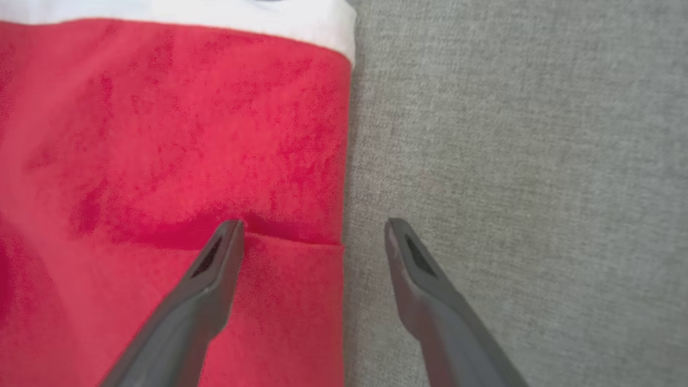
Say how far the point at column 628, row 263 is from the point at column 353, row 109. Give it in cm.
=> approximately 9.1 centimeters
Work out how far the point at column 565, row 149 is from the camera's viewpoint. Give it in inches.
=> approximately 4.0 inches
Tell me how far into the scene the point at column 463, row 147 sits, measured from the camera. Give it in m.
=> approximately 0.111 meters
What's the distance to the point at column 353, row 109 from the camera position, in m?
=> approximately 0.124 meters
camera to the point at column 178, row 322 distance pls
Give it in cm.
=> approximately 6.9 centimeters
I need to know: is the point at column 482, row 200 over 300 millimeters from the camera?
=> no
